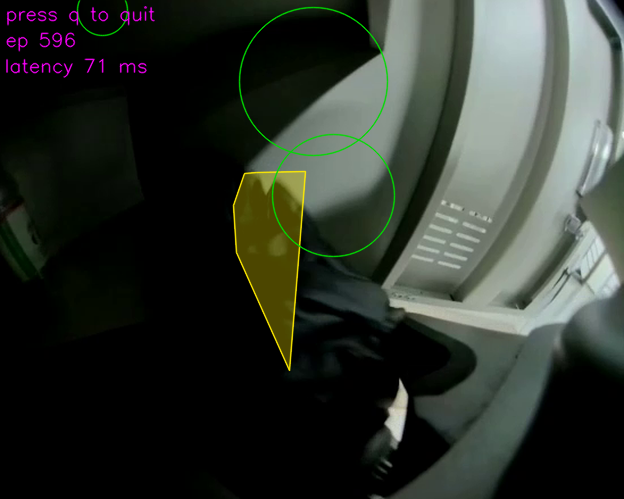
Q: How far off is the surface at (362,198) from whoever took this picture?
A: 0.139 metres.
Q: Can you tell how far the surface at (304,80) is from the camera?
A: 0.090 metres.
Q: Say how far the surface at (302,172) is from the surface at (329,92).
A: 0.066 metres.
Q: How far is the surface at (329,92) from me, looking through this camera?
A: 0.094 metres.
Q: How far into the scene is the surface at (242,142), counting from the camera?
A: 0.132 metres.
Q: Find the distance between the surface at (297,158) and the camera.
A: 0.131 metres.
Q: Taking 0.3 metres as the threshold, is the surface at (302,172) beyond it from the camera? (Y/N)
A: N.
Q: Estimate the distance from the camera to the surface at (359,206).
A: 0.144 metres.
